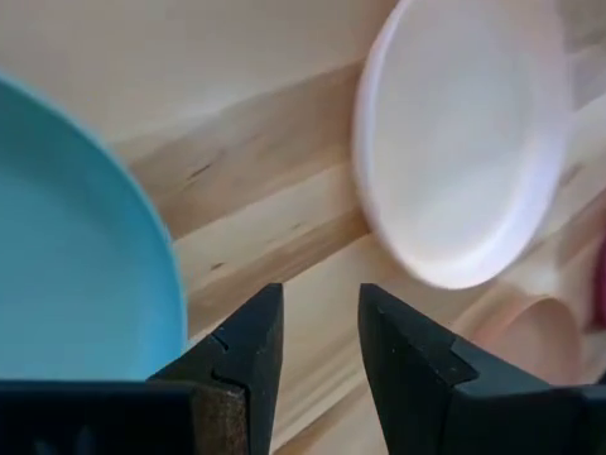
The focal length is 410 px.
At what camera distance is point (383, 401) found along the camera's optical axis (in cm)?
8.6

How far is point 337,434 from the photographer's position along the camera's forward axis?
0.804 feet

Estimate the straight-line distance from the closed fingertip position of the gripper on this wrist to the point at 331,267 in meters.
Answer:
0.11

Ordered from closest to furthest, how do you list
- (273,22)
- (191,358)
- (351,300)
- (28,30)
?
1. (191,358)
2. (28,30)
3. (273,22)
4. (351,300)

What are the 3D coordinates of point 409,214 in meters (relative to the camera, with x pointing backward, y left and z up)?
(-0.246, -0.063, 0.008)

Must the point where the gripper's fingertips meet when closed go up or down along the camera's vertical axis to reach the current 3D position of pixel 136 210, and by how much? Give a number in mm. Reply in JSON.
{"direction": "up", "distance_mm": 26}

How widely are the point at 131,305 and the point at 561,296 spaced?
15.02 inches

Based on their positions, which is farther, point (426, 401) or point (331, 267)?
point (331, 267)

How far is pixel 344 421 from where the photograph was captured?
0.808 ft

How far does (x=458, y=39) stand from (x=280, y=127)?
0.436 feet

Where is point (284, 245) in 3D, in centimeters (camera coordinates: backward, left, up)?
(-20.0, 0.9, -0.9)

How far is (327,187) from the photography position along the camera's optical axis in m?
0.21

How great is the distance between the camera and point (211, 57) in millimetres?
163

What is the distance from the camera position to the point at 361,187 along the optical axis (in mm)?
214

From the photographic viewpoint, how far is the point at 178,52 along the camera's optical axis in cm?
15.6

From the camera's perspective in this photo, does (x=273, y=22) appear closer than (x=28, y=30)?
No

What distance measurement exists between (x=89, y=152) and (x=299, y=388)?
0.519 ft

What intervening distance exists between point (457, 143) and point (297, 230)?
12.7cm

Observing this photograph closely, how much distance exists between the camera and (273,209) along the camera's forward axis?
192 millimetres

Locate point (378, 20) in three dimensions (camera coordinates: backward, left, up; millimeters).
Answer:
(-208, -38, 104)

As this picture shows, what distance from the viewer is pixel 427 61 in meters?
0.23

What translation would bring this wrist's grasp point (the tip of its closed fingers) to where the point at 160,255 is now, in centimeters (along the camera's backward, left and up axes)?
(-5.0, 6.3, 0.9)

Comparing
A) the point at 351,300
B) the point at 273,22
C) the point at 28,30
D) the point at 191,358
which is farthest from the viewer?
the point at 351,300

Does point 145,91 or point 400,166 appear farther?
point 400,166

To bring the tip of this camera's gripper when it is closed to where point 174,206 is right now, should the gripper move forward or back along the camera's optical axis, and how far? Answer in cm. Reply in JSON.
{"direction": "forward", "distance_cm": 5.6}

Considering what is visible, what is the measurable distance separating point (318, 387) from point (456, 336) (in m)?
0.17

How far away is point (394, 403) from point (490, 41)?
255mm
